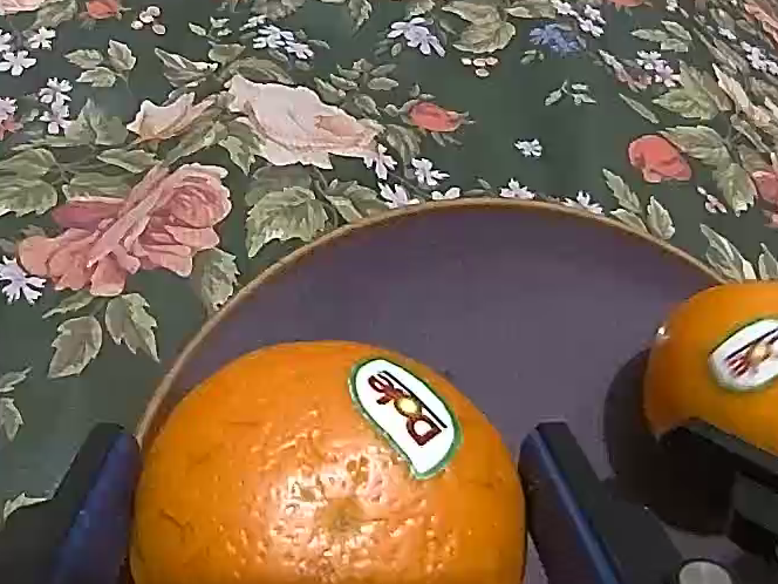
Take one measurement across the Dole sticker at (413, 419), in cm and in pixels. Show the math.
Real span ≈ 2.0 cm
Endpoints: (365, 361), (448, 461)
Span in the image = sqrt((448 - 365)^2 + (461 - 361)^2) = 130 px
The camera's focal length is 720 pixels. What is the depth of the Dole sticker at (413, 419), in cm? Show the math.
Distance = focal length * real span / span in the image = 720 * 2.0 / 130 = 11.1 cm
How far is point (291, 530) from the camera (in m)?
0.092
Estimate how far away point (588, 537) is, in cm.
8.3
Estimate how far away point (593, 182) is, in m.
0.226
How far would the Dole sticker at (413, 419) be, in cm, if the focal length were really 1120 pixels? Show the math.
Distance = focal length * real span / span in the image = 1120 * 2.0 / 130 = 17.2 cm
